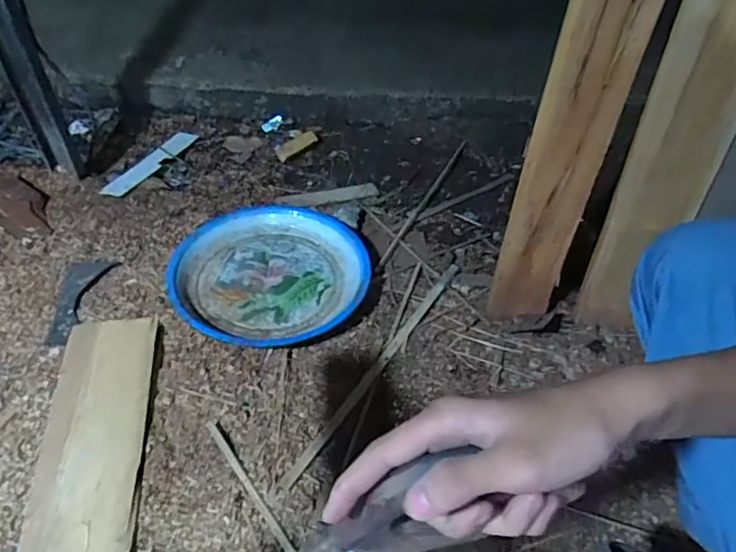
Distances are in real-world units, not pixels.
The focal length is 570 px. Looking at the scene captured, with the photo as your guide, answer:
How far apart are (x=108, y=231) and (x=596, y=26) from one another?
100.3cm

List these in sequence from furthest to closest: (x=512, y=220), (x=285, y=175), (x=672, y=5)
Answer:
(x=285, y=175) > (x=512, y=220) > (x=672, y=5)

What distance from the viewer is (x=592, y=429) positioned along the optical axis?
282 mm

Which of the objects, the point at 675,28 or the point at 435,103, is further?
the point at 435,103

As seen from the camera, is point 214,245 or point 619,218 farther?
point 214,245

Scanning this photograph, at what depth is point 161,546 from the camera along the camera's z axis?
0.820 meters

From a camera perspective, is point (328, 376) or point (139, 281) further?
point (139, 281)

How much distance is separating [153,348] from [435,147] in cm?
115.9

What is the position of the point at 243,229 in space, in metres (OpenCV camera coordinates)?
(-0.275, -0.103, 1.242)

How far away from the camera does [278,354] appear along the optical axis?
1.016 m

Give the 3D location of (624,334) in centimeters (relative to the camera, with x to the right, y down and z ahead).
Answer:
(46.5, 10.5, 107.2)

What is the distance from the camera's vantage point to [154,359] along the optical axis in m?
0.508

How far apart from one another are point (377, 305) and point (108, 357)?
0.677 metres

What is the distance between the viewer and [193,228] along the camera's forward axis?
4.157 feet

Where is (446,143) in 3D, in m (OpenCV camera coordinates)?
(0.205, -0.353, 1.533)

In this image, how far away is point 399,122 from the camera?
1555 millimetres

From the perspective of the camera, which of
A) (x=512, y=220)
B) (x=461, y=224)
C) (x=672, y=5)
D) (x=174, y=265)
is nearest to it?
(x=672, y=5)

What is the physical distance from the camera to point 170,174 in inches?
55.67

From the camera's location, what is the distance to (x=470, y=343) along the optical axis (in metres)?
1.054

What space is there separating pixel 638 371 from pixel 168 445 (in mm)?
808

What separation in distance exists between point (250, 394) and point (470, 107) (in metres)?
0.970

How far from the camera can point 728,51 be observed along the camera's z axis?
0.768 meters

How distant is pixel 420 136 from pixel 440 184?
0.202m
